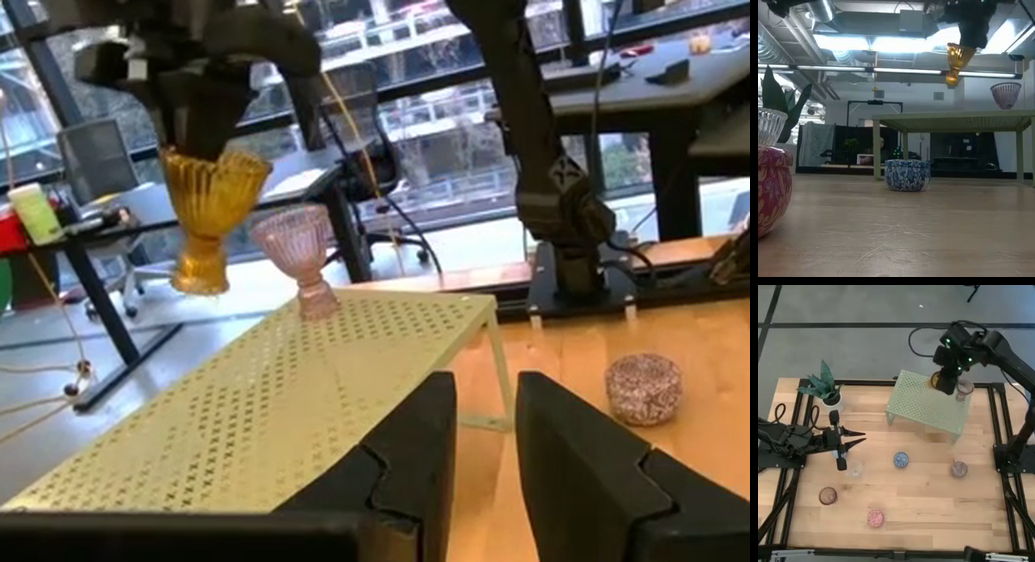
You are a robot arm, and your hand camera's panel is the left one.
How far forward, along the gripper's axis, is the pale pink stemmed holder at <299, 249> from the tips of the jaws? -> 39.0 centimeters.
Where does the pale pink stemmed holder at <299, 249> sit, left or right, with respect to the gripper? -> Left.
